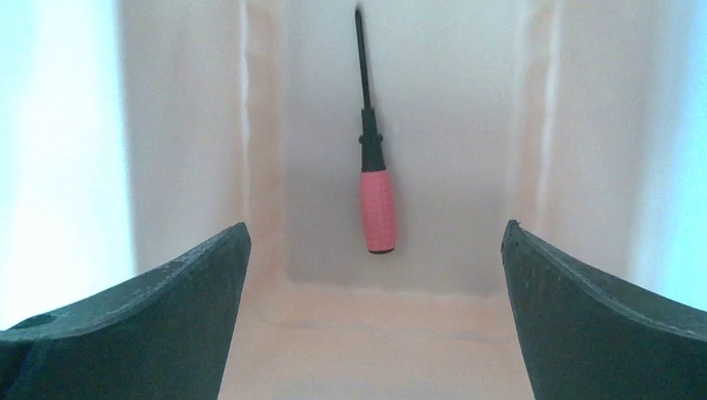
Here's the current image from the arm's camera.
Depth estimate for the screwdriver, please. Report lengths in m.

approximately 0.308 meters

